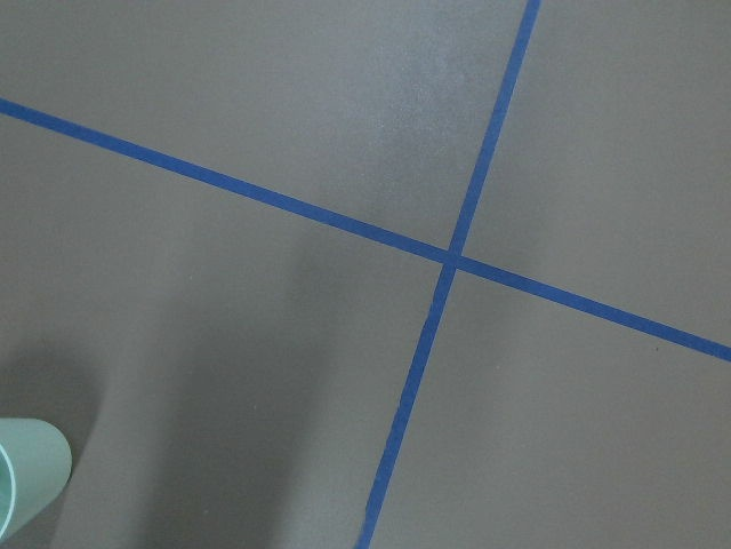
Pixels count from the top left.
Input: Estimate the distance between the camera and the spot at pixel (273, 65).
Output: Approx. 15.4 in
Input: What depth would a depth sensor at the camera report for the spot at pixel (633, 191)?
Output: Approx. 15.5 in
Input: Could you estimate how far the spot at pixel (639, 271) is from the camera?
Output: Approx. 15.2 in
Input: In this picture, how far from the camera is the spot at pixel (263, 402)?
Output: Approx. 14.1 in
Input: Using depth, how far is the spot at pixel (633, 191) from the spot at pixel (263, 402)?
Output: Approx. 12.2 in
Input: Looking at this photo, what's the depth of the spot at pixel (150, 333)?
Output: Approx. 14.1 in
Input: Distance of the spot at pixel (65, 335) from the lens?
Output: Approx. 14.0 in
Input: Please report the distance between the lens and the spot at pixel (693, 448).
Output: Approx. 14.6 in
